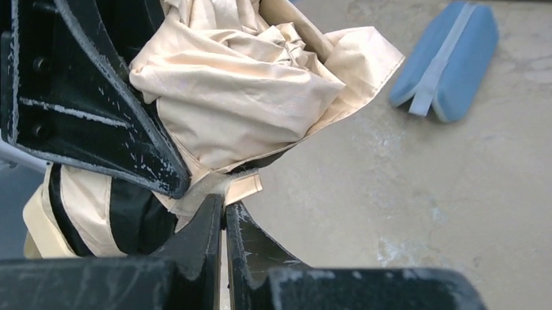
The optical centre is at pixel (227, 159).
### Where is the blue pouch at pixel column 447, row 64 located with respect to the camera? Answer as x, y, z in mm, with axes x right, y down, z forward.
[297, -128, 457]

